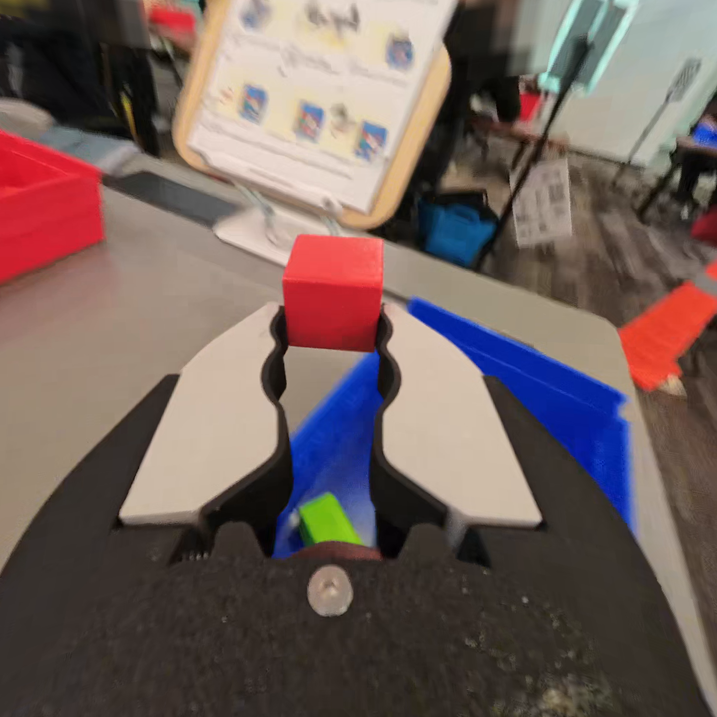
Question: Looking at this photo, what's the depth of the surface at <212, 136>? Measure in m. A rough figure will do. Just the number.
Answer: 0.48

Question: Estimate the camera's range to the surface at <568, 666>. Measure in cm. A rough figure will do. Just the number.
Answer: 5

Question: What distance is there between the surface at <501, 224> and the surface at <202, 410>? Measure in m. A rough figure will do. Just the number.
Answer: 2.13

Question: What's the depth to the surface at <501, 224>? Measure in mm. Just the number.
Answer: 1931

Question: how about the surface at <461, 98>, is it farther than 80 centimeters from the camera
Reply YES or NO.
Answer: YES

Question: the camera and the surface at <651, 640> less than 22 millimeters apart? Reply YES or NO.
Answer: NO

